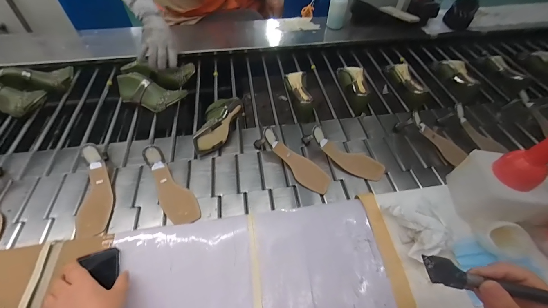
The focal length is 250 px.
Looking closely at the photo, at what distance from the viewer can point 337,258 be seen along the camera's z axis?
1.604ft

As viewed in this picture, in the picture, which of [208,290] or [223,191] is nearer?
[208,290]

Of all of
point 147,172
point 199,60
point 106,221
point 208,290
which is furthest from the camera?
point 199,60

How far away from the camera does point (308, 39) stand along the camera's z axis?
112.0 centimetres

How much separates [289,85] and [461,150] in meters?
0.544

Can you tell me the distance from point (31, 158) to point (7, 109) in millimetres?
231

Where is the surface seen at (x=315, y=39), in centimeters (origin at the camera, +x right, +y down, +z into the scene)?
(18.6, -51.4, 112.9)

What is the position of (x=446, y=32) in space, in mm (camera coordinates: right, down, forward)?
(701, -494, 1023)

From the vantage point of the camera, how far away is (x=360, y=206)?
21.96 inches

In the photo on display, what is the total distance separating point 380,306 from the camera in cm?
44.6

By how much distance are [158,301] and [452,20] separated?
1.358m

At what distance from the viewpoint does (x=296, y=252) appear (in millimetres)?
494

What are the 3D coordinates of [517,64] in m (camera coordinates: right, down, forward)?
(0.928, -0.342, 0.959)

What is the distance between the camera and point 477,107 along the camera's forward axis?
837 millimetres

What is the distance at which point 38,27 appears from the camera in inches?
42.33

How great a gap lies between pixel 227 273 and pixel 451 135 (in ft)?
2.455

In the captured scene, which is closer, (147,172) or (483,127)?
(147,172)

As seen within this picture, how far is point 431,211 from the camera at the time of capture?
20.26 inches

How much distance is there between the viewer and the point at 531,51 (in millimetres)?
885

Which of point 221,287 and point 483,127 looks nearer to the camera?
point 221,287

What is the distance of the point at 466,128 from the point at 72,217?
3.503ft

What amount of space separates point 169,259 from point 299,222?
26.7cm

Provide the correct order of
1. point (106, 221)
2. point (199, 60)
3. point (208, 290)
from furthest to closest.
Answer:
point (199, 60) > point (106, 221) > point (208, 290)
